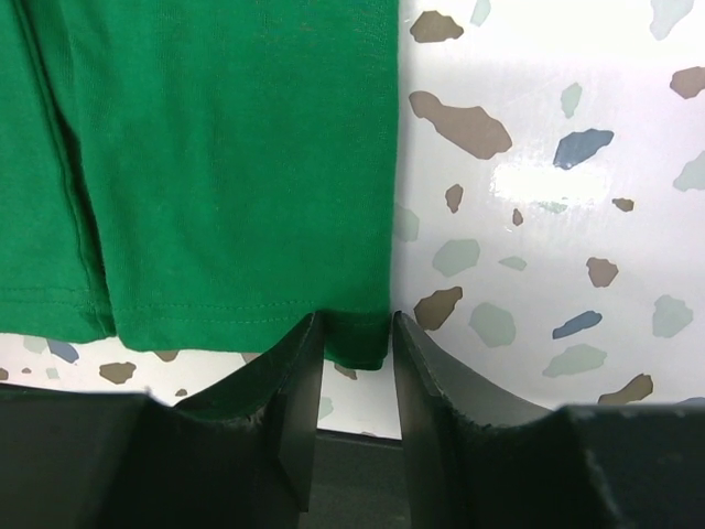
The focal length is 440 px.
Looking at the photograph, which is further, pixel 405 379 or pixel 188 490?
pixel 405 379

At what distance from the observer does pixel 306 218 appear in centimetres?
13.6

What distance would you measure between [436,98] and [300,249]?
2.41 inches

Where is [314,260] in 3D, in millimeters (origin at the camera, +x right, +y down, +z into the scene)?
(-15, -3, 141)

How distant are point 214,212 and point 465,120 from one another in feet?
0.268

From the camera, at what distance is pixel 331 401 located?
0.172 meters

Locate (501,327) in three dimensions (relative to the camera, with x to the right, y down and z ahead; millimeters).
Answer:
(47, 19, 146)

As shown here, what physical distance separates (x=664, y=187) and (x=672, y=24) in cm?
4.1

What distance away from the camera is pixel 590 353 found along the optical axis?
5.69 inches

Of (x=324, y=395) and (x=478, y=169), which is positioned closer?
(x=478, y=169)

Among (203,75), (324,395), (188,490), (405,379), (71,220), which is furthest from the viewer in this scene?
(324,395)

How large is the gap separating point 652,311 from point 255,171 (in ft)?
0.431

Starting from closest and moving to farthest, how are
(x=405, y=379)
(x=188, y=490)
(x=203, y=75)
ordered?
1. (x=188, y=490)
2. (x=405, y=379)
3. (x=203, y=75)

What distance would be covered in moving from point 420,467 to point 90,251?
0.133m

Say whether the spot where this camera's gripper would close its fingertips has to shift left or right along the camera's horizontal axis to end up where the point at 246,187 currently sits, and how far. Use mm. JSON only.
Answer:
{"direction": "left", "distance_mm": 34}

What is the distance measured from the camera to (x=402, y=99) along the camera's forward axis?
0.121 m

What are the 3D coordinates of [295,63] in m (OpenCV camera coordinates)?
(-0.018, -0.057, 0.118)

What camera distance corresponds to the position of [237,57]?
12.0 cm

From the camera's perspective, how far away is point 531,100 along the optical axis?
0.380ft

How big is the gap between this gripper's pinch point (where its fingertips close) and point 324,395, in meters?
0.040

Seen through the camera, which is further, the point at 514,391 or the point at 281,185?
the point at 514,391

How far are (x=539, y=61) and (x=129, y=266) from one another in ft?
0.466

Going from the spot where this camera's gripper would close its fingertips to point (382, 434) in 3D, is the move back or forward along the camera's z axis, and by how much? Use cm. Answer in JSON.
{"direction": "forward", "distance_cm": 2.6}

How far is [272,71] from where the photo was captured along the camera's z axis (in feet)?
0.394

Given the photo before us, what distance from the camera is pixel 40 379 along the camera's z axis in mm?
196

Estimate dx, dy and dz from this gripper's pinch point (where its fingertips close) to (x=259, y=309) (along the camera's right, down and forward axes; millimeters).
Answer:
(-34, -5, 1)

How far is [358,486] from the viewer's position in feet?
0.614
